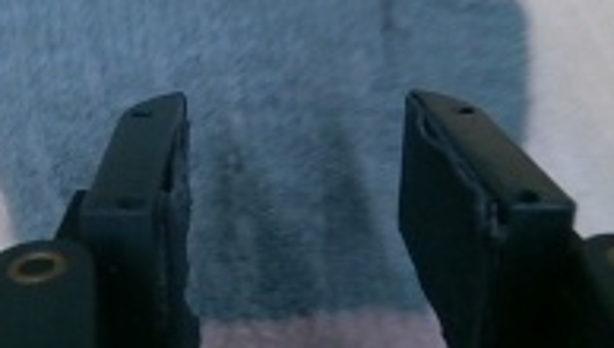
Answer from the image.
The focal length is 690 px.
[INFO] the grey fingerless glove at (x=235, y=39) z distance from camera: 14.6cm
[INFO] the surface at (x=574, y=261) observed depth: 7.4cm
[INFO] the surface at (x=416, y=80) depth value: 15.1cm
